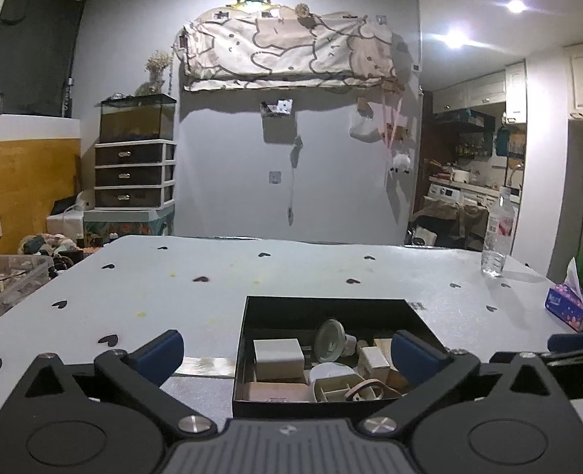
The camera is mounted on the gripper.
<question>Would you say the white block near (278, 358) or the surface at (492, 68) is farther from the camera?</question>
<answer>surface at (492, 68)</answer>
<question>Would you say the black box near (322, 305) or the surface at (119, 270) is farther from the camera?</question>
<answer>surface at (119, 270)</answer>
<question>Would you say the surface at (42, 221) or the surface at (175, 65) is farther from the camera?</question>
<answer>surface at (175, 65)</answer>
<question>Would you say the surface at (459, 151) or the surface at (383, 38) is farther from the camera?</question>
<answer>surface at (459, 151)</answer>
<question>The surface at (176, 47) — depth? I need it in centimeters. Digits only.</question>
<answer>122</answer>
